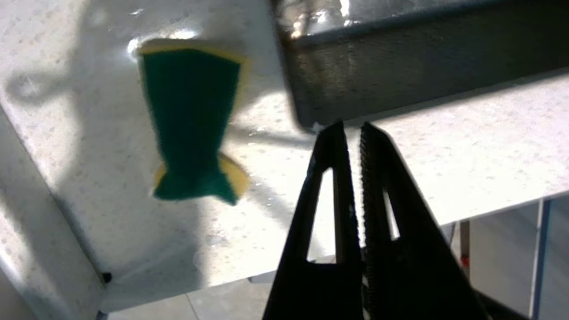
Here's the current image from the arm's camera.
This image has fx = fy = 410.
**For point (505, 37) and point (84, 293), whose distance to the camera is larger?**
Given point (505, 37) and point (84, 293), the farther one from the lens is point (505, 37).

**What's the 3D distance point (191, 241) to point (551, 19), in mm?**
As the crow flies, point (191, 241) to point (551, 19) is 375 millimetres.

**Find the distance between point (551, 19) and the camera. [mm]**
The camera depth at point (551, 19) is 361 millimetres.

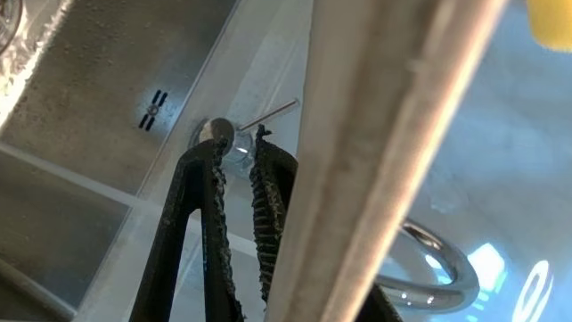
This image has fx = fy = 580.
**What's the 3D distance point (93, 25) to point (77, 261), in mm?**
As the crow flies, point (93, 25) to point (77, 261) is 273 millimetres.

**Find the distance between point (501, 155) and the camera. [mm]**
The camera depth at point (501, 155) is 706 millimetres.

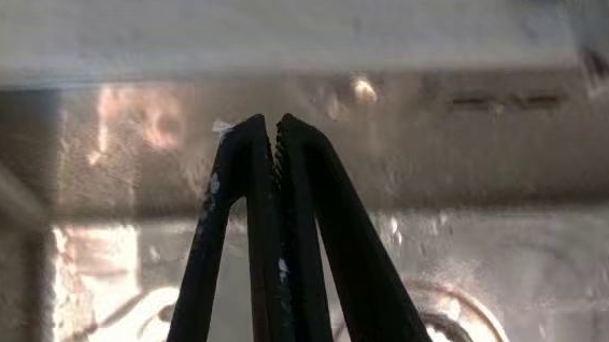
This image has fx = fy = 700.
**What's the 3D distance point (270, 84) to point (187, 114), in mm?**
As the crow flies, point (270, 84) to point (187, 114) is 43 millimetres.

**Find the distance between point (178, 42) and the camera. [mm]**
The camera depth at point (178, 42) is 274 millimetres.

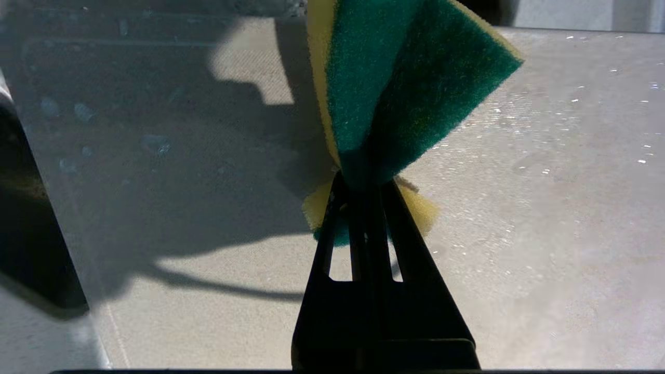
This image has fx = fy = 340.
**Find the distance between point (30, 357) and the camera. [mm]**
The camera depth at point (30, 357) is 268 millimetres.

